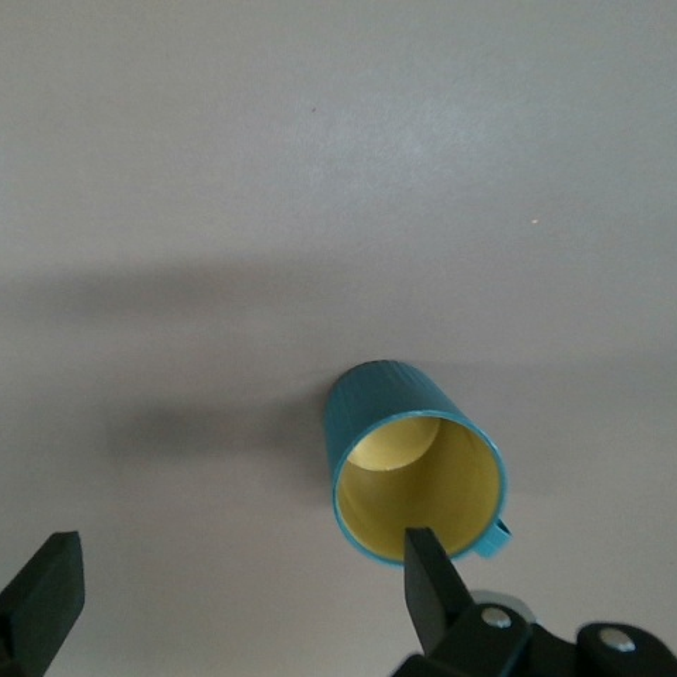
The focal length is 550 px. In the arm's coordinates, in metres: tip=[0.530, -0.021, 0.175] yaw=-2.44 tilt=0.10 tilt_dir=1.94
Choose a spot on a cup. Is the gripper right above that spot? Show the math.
Cup: pixel (412, 464)
Spot straight below the gripper: (268, 378)
Gap right in the picture ≈ 0.088 m
Gap up in the picture ≈ -0.054 m
Picture right, in the arm's axes = (cos(yaw), sin(yaw)) = (cos(-2.44), sin(-2.44)) = (-0.764, -0.645)
Picture up, in the arm's axes = (-sin(yaw), cos(yaw)) = (0.645, -0.764)
Move = gap right · picture right + gap up · picture up = 0.088 · (-0.764, -0.645) + (-0.054) · (0.645, -0.764) = (-0.102, -0.016) m
New position = tip + move = (0.530, -0.021) + (-0.102, -0.016) = (0.428, -0.037) m
Length of the move = √((-0.102)² + (-0.016)²) = 0.103 m
Lined up (within 0.02 m)? 0.103 ≥ 0.02, so no
